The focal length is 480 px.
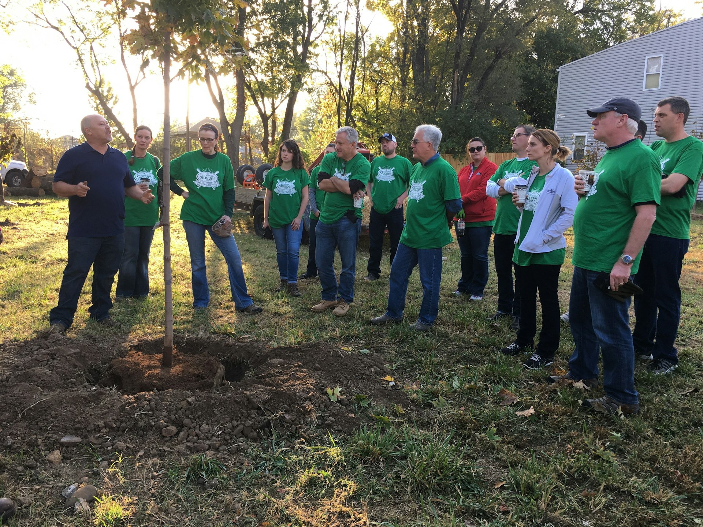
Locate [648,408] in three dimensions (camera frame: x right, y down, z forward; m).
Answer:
(2.14, 1.05, 3.47)

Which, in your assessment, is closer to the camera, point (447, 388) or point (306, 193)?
point (447, 388)

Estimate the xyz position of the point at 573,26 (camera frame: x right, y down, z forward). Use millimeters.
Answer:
(13001, -13924, 28156)

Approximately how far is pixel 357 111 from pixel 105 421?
2677cm

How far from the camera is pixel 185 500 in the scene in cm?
251

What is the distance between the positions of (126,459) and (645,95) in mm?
25706

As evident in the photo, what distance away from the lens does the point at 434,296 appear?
5188 mm

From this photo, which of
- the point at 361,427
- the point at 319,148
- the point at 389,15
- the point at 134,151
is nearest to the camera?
the point at 361,427

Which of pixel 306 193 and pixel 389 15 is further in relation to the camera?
pixel 389 15

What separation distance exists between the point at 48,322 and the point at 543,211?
5110mm

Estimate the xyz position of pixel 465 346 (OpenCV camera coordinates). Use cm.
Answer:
(114, 83, 482)

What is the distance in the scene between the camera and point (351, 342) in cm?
492

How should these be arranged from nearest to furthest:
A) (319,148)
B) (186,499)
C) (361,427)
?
(186,499)
(361,427)
(319,148)

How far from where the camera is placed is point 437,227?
503 centimetres

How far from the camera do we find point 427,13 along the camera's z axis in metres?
23.0

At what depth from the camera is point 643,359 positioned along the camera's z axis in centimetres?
448

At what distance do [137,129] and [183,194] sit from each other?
1244 millimetres

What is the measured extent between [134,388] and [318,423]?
1534 mm

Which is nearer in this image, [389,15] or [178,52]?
[178,52]

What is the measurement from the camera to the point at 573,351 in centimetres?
435

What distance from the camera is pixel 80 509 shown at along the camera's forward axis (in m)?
2.39

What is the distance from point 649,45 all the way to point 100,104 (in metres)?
26.8

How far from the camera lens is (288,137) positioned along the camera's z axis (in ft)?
71.6
